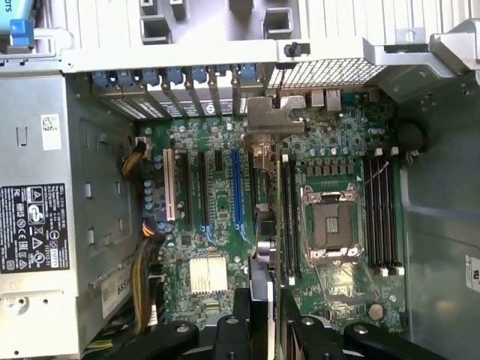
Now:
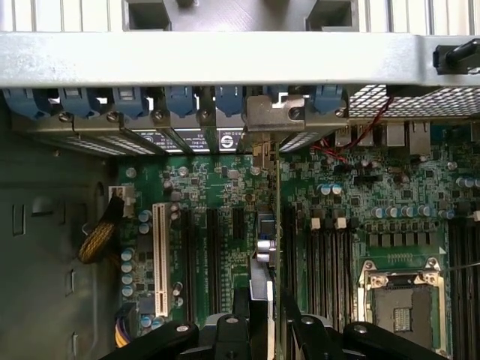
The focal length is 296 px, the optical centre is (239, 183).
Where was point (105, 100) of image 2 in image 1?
[137, 78]
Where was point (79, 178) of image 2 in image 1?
[119, 129]
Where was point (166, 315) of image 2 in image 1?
[173, 219]
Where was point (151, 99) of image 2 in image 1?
[160, 76]
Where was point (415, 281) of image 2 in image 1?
[340, 199]
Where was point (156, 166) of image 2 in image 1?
[164, 126]
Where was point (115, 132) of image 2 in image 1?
[143, 95]
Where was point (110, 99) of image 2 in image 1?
[140, 77]
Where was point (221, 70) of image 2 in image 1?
[190, 60]
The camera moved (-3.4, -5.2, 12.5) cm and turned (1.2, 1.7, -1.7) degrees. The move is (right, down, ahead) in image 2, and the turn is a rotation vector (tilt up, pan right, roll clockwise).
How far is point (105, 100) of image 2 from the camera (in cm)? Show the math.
Match in image 1: (137, 78)
Lens distortion: small
With the camera's turn undone = (137, 78) rotated by (-1.2, -1.7, 1.7) degrees = (131, 81)
Parallax in x = 131 - 105 = 26 px
Pixels from centre = 131 - 239 = -108 px
Depth = (focal length · move right - pixels from centre · move ahead) / parallax = (296 · (-3.4) - (-108) · 12.5) / 26 = (-1006.4 - (-1350)) / 26 = 343.6 / 26 = 13.2 cm
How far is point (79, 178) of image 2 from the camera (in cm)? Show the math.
Match in image 1: (119, 129)
Lens distortion: small
With the camera's turn undone = (119, 129) rotated by (-1.2, -1.7, 1.7) degrees = (111, 131)
Parallax in y = 131 - 178 = -47 px
Pixels from centre = 131 - 183 = -52 px
Depth = (focal length · move down - pixels from centre · move ahead) / parallax = (296 · (-5.2) - (-52) · 12.5) / (-47) = (-1539.2 - (-650)) / (-47) = -889.2 / (-47) = 18.9 cm
